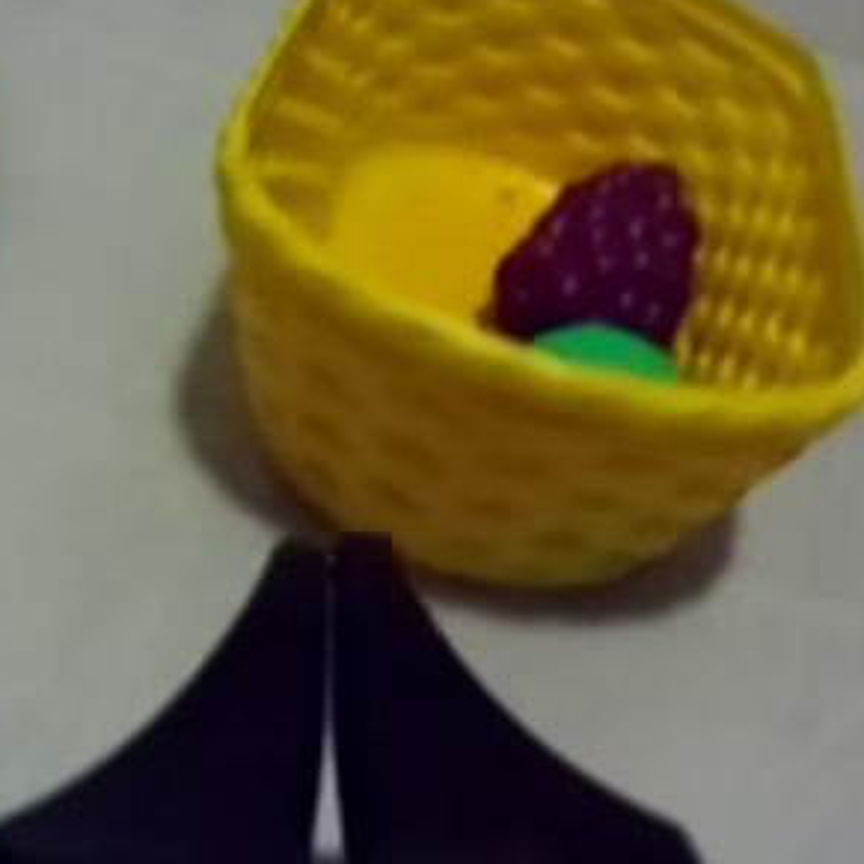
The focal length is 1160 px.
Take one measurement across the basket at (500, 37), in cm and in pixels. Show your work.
Physical size ≈ 16.4 cm
Edges: (244, 98), (826, 427)
Size in pixels = √((826 − 244)² + (427 − 98)²) = 669 px
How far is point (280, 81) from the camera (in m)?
0.317
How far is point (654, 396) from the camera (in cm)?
24.6
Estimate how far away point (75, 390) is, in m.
0.349
